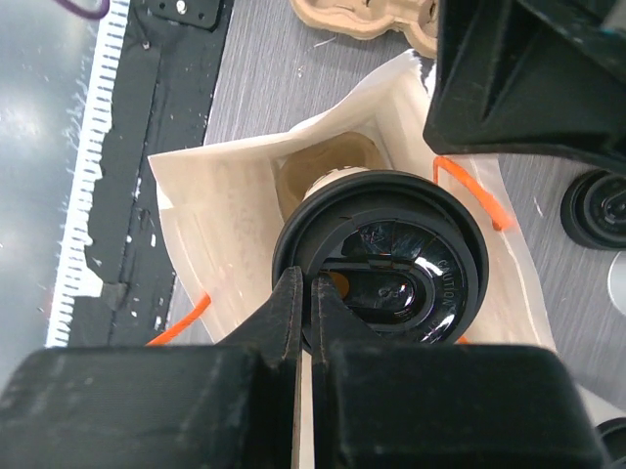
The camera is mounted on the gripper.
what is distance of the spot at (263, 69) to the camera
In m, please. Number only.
0.401

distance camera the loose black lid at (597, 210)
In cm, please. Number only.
38.5

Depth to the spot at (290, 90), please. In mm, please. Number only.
404

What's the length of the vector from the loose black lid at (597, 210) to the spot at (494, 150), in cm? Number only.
34.2

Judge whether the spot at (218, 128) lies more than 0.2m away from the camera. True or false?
True.

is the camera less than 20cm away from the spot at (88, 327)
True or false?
False.

